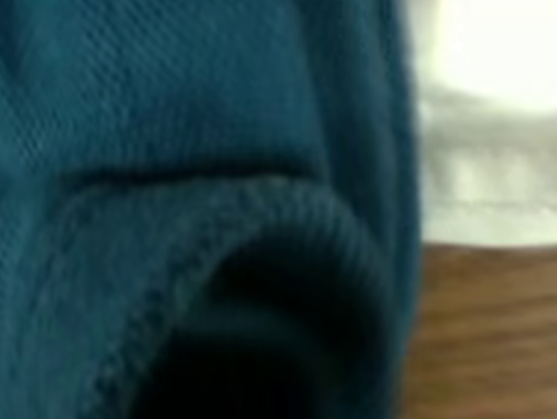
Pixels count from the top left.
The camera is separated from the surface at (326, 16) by 8 cm.
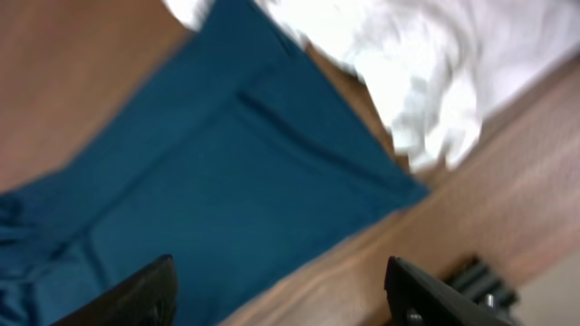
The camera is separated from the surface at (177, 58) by 42 cm.
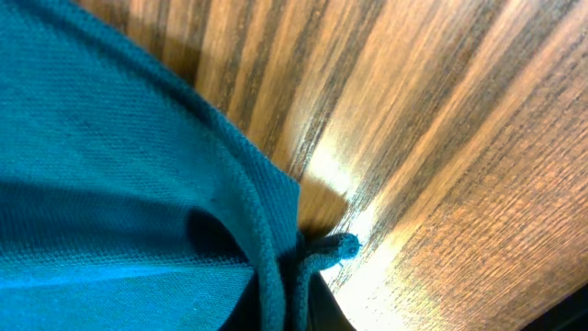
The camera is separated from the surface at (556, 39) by 6 cm.
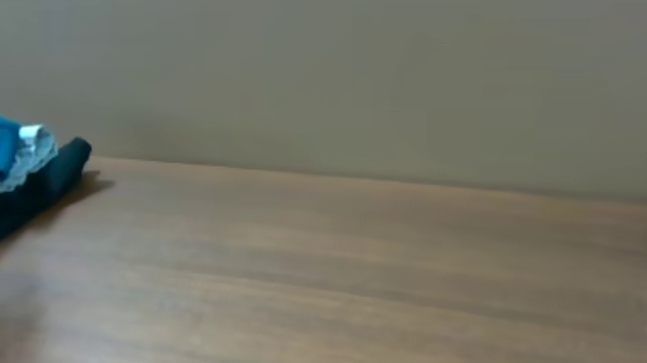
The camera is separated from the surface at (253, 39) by 64 cm.
